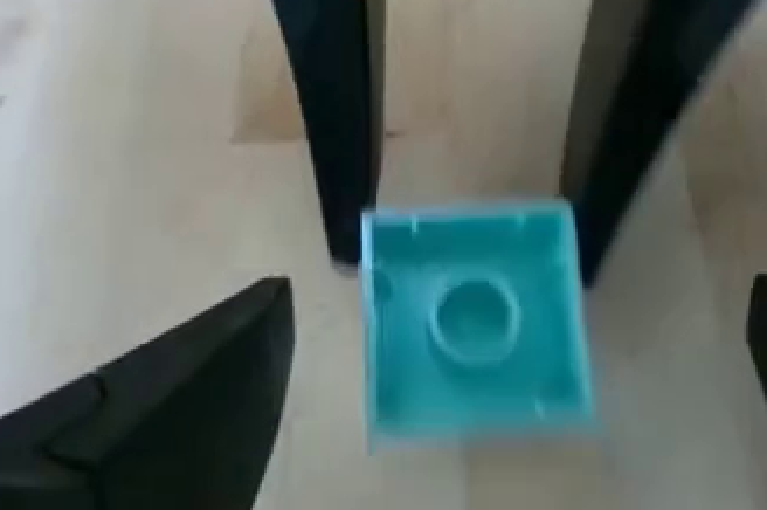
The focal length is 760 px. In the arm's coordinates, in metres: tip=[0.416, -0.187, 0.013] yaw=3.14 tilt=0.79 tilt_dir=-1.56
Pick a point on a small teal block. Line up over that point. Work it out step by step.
Small teal block: at (480, 363)
Going straight down, the gripper lands at: (527, 308)
Error right in the picture ≈ -0.007 m
Error up in the picture ≈ -0.008 m
Picture right, in the arm's axes = (cos(yaw), sin(yaw)) = (cos(3.14), sin(3.14)) = (-1.000, 0.002)
Picture up, in the arm's axes = (-sin(yaw), cos(yaw)) = (-0.002, -1.000)
Move = error right * picture right + error up * picture up = -0.007 * (-1.000, 0.002) + (-0.008) * (-0.002, -1.000) = (0.007, 0.008) m
New position = tip + move = (0.416, -0.187) + (0.007, 0.008) = (0.423, -0.179) m
Length of the move = sqrt(0.007^2 + 0.008^2) = 0.011 m
Lined up before the move (within 0.02 m)? 0.011 < 0.02, so yes
